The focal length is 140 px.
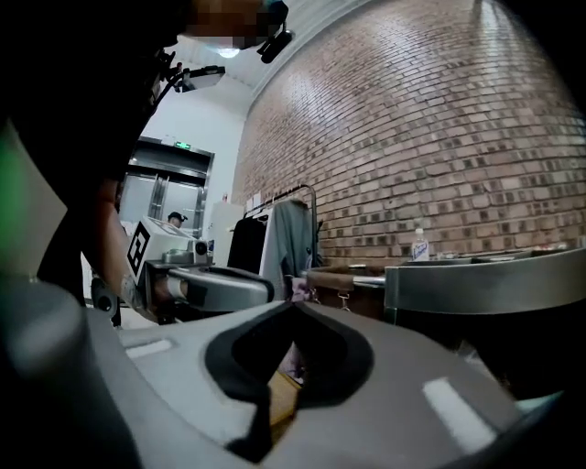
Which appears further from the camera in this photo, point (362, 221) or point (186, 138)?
point (186, 138)

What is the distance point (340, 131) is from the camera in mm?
864

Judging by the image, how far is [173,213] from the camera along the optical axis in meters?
1.576

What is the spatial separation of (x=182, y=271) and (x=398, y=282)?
32.4 cm

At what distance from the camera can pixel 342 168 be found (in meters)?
0.845

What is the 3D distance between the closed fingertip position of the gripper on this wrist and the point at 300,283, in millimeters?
548

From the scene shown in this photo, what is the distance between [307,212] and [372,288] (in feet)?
2.083

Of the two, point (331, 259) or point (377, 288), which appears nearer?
point (377, 288)

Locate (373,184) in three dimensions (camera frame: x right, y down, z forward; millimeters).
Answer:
(440, -279, 691)

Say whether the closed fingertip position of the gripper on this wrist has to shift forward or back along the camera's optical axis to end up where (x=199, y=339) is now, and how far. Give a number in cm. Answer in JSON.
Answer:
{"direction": "back", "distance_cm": 6.3}

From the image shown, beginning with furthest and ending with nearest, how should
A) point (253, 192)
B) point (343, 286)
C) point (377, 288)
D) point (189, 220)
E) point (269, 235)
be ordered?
point (189, 220) → point (253, 192) → point (269, 235) → point (343, 286) → point (377, 288)

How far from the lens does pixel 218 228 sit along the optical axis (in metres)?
1.830

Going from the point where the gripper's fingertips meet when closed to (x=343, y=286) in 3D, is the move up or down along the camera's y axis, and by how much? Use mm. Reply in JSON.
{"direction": "down", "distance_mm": 71}

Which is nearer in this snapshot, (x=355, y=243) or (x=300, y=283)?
(x=300, y=283)

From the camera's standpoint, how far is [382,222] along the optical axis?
25.40 inches

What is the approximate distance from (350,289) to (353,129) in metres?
1.023

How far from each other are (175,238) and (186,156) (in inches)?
137.96

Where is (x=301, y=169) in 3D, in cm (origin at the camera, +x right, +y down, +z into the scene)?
(6.2, -57.9, 115.6)

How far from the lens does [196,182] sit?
248.3 cm

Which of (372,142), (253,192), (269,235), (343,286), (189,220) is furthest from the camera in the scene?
(189,220)

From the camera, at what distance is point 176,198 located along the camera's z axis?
7.341ft

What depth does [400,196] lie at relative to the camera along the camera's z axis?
579mm

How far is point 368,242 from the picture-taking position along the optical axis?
0.693 meters

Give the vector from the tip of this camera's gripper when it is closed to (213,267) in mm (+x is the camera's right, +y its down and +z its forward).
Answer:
(-101, -8, 60)

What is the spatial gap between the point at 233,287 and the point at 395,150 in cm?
92.2

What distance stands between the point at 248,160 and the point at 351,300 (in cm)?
261.2

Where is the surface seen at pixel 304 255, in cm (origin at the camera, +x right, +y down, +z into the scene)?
(5.2, 11.1, 72.6)
